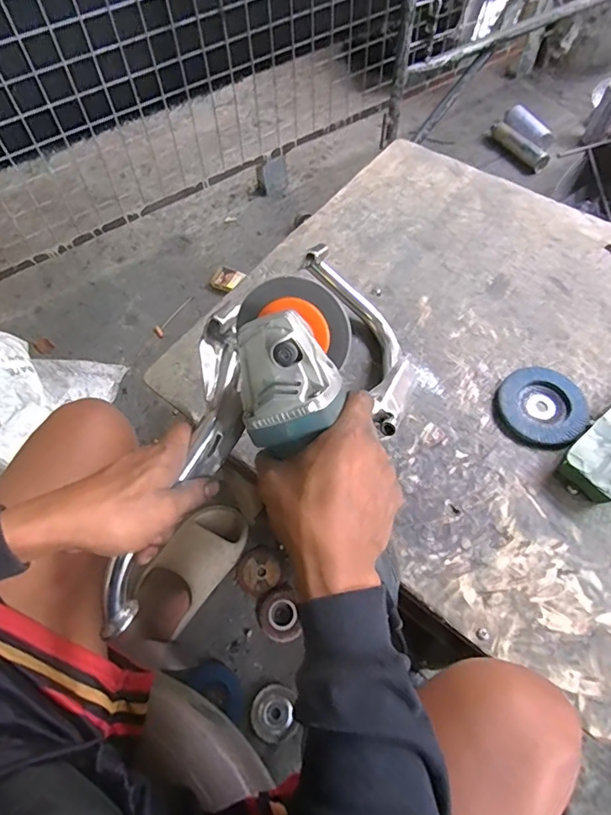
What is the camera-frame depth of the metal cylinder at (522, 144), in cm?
148.6
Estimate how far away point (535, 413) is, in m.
0.551
